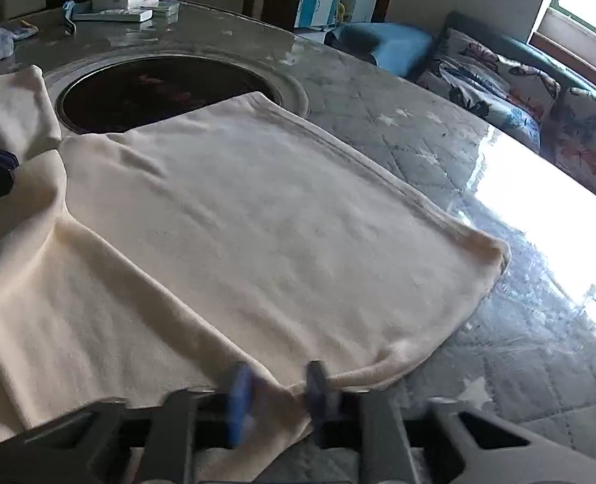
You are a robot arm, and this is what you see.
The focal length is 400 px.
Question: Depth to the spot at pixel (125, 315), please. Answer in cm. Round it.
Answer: About 18 cm.

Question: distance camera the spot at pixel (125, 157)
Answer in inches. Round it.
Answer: About 11 in.

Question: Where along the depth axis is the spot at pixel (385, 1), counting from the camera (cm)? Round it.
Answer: About 189 cm.

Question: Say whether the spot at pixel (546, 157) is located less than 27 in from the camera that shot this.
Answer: No.

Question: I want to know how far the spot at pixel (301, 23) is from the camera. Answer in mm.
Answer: About 2942 mm.

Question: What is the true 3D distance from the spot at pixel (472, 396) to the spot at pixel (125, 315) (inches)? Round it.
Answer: About 8 in.

